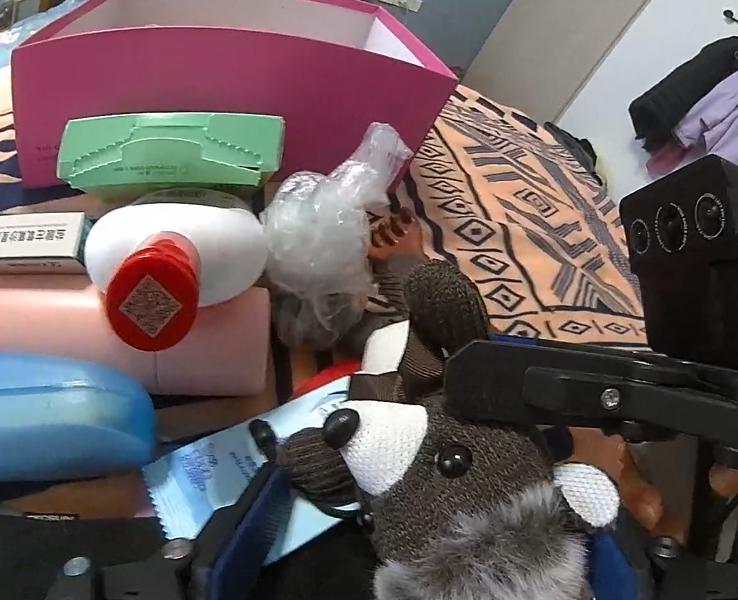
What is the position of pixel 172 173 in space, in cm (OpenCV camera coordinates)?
(-8.2, -5.5, 14.5)

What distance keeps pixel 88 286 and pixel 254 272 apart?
0.223 feet

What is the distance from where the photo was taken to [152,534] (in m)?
0.088

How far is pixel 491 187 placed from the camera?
1.253 feet

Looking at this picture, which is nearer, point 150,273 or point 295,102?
point 150,273

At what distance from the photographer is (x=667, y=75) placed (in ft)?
3.334

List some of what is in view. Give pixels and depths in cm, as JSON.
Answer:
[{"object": "patterned blanket", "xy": [521, 218], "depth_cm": 36.4}, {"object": "pink container", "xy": [227, 71], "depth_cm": 19.2}, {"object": "plush raccoon", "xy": [457, 526], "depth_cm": 7.4}]

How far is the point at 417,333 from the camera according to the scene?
110mm

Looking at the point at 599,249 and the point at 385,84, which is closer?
the point at 385,84

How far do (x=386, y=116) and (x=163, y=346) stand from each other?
0.712ft

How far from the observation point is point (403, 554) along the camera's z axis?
0.250 feet

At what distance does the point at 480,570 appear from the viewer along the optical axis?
0.067 m

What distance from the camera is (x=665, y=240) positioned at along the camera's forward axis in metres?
0.133

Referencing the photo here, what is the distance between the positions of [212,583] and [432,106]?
27.4cm

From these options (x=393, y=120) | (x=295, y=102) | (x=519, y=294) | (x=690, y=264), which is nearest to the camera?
(x=690, y=264)

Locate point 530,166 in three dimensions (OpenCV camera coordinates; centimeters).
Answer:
(21.1, -18.9, 48.7)

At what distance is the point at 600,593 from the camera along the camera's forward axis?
60 mm

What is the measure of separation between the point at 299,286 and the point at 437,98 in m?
0.168
